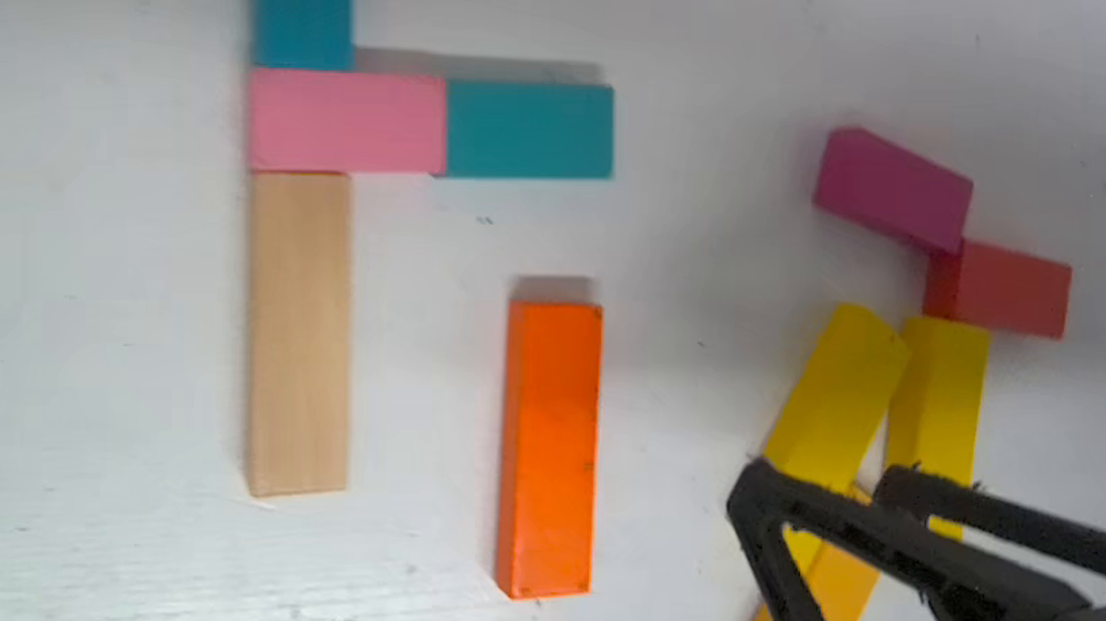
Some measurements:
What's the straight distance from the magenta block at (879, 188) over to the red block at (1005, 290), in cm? about 7 centimeters
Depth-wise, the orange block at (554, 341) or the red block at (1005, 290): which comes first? the orange block
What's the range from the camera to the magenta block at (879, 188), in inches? about 13 inches
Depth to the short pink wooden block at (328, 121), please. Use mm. about 271 millimeters
